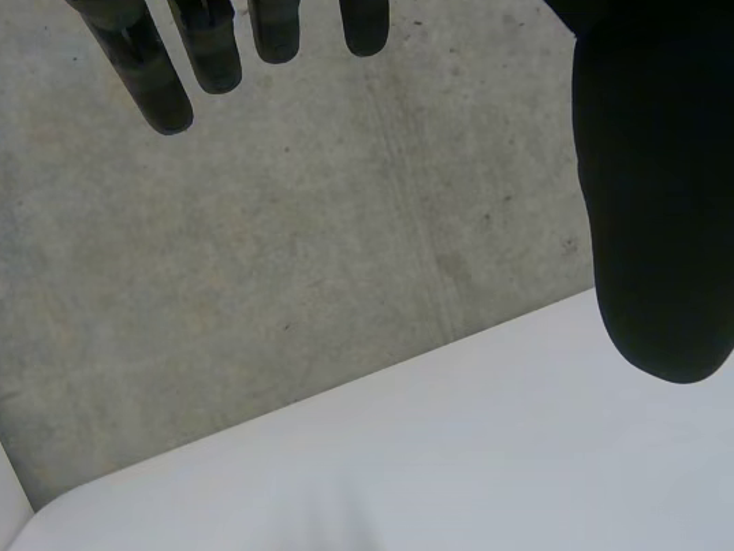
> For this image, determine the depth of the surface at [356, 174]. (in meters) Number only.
0.702
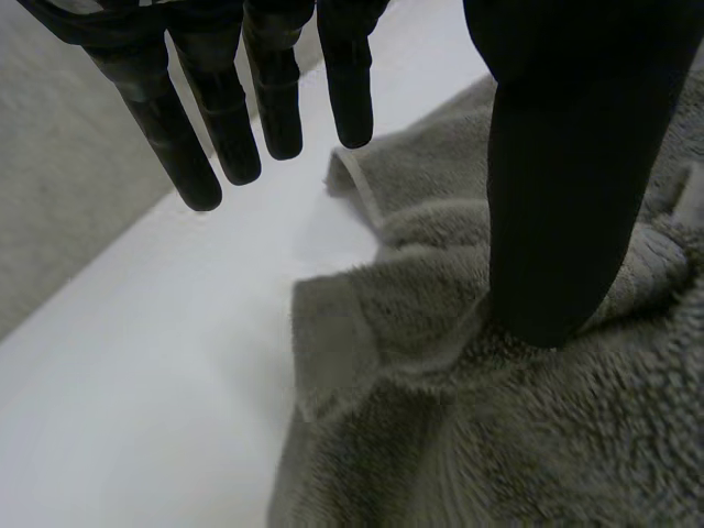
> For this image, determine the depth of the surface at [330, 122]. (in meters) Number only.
0.494
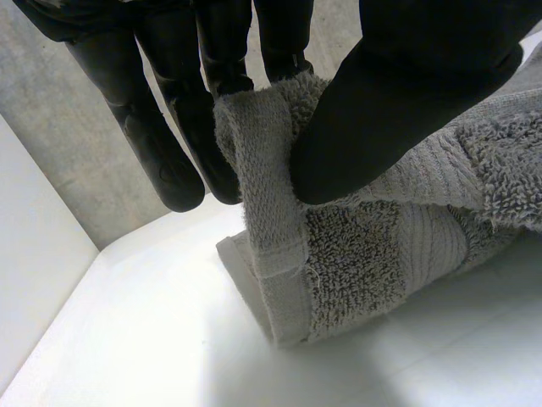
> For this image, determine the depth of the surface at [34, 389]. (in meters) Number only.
0.299
